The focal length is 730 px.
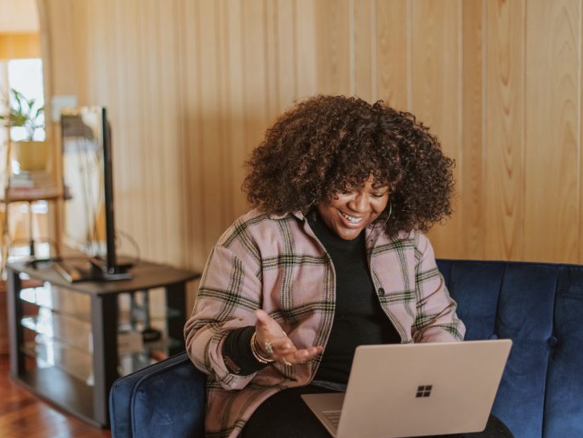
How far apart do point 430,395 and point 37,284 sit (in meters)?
3.40

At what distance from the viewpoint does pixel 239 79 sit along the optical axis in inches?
119

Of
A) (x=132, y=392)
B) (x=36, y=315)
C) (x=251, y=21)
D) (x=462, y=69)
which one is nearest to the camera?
(x=132, y=392)

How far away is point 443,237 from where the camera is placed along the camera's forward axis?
2.48 meters

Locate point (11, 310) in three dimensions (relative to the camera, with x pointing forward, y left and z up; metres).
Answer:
(3.59, 1.37, -0.45)

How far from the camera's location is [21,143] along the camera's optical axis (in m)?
3.85

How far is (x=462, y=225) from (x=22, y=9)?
5202mm

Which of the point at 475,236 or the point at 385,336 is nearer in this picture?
the point at 385,336

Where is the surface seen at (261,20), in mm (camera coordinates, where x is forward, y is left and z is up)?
(2912, 119, 792)

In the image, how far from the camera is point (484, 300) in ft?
6.26

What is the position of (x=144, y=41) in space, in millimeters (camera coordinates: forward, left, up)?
(3516, 709, 851)

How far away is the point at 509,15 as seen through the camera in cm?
225

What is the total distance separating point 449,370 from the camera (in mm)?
1388

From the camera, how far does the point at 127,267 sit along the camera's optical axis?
130 inches

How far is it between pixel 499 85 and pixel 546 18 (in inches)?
9.4

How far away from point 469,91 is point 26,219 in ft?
18.8

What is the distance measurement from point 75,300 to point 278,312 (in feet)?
8.25

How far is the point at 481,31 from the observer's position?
2318 mm

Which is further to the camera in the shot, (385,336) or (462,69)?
(462,69)

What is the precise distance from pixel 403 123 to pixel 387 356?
0.69m

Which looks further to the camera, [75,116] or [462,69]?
[75,116]

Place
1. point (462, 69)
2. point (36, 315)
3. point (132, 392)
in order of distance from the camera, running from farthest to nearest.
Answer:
1. point (36, 315)
2. point (462, 69)
3. point (132, 392)

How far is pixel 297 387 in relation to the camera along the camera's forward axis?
1688 millimetres
